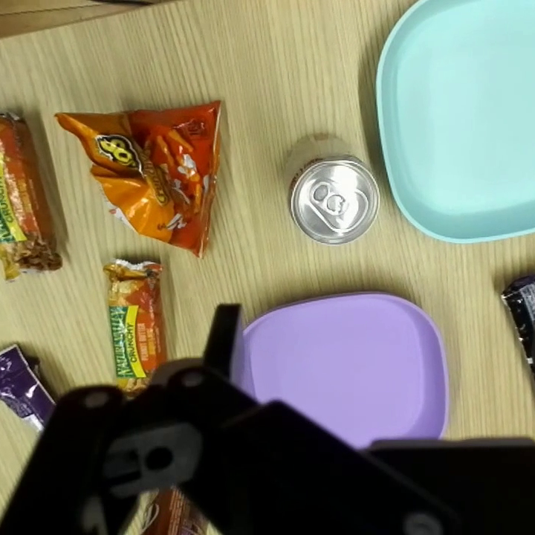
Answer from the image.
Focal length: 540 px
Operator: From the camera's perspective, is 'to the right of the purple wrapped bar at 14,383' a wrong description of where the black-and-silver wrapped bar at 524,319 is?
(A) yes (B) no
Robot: (B) no
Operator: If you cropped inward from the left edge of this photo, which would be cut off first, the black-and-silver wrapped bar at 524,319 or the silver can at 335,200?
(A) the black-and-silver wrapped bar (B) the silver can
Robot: (B) the silver can
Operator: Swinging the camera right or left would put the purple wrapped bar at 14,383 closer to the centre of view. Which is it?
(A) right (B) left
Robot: (B) left
